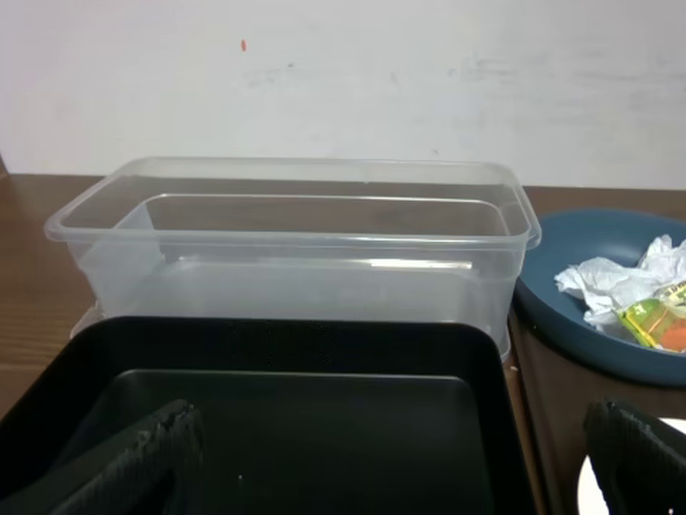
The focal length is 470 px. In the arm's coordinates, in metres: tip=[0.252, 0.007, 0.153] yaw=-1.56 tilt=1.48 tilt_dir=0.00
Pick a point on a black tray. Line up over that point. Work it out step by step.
Black tray: at (358, 414)
Going straight down, the gripper lands: below the image
Error right in the image ≈ -0.015 m
Error up in the image ≈ 0.137 m
Image right, in the arm's axes = (cos(yaw), sin(yaw)) = (cos(-1.56), sin(-1.56)) = (0.011, -1.000)
Image up, in the arm's axes = (-sin(yaw), cos(yaw)) = (1.000, 0.011)
Move = error right * image right + error up * image up = -0.015 * (0.011, -1.000) + 0.137 * (1.000, 0.011) = (0.137, 0.017) m
Target = tip + move = (0.252, 0.007) + (0.137, 0.017) = (0.389, 0.024) m
Distance to move = sqrt(0.137^2 + 0.017^2) = 0.138 m
Already lined up (within 0.02 m)? 0.138 >= 0.02, so no
